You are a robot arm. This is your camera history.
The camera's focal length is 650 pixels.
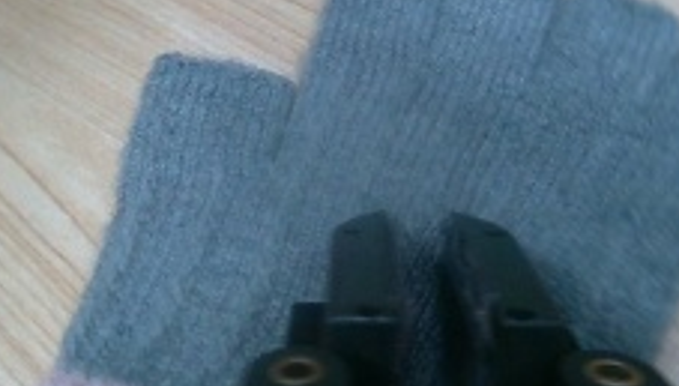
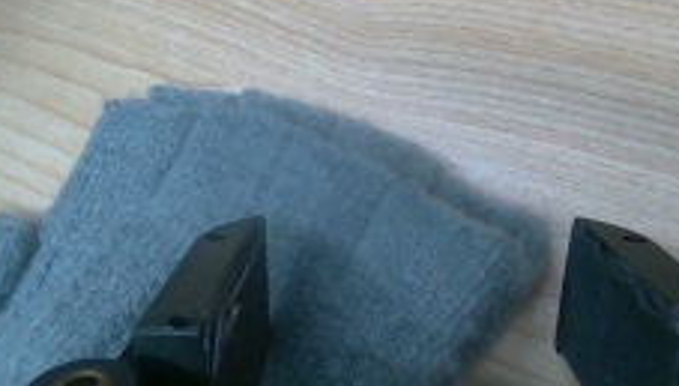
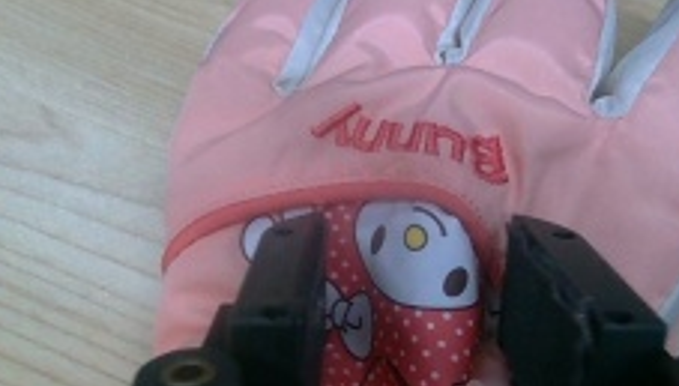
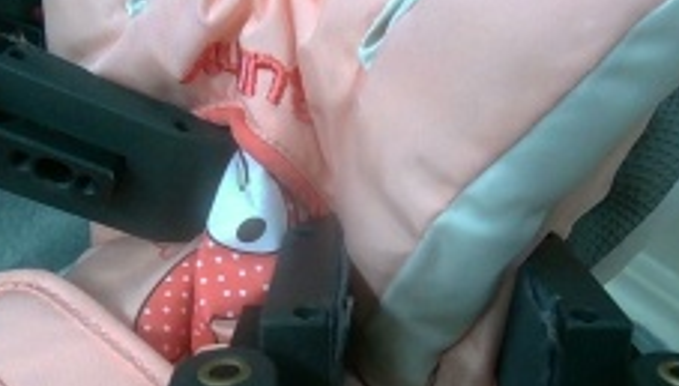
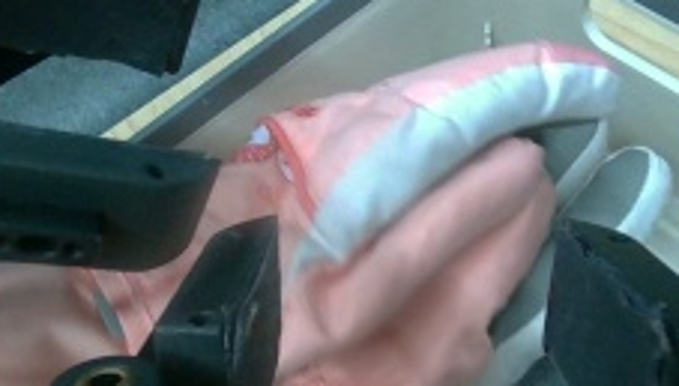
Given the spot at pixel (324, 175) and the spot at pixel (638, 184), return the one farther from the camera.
The spot at pixel (638, 184).
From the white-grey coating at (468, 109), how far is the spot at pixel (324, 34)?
Approx. 9.1 centimetres.
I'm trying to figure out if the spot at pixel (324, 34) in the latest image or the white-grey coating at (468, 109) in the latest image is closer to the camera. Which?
The white-grey coating at (468, 109) in the latest image.
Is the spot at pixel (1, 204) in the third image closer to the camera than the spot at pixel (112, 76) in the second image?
Yes.
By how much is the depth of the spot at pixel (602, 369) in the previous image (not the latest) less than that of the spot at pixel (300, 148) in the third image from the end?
3.4 centimetres.
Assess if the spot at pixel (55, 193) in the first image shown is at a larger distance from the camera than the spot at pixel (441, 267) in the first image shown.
Yes.
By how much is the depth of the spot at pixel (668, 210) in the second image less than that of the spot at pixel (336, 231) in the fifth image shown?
4.0 centimetres.
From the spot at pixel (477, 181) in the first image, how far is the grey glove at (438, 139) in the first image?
Approx. 1.0 centimetres.
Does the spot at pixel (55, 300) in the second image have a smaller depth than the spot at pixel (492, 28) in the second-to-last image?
No.
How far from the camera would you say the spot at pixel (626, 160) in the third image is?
Approx. 10.5 centimetres.
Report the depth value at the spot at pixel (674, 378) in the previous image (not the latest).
Approx. 6.6 centimetres.
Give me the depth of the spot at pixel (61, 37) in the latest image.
Approx. 14.5 centimetres.
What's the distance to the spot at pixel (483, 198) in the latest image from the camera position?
Approx. 16.4 centimetres.
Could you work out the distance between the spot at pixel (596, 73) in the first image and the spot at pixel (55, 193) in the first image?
Approx. 10.3 centimetres.
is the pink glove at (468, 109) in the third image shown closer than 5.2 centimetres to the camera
No.
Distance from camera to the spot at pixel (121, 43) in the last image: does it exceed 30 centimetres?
No.
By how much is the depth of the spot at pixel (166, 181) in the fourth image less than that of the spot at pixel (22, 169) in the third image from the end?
4.4 centimetres.
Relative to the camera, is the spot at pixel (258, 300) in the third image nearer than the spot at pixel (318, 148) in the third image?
Yes.
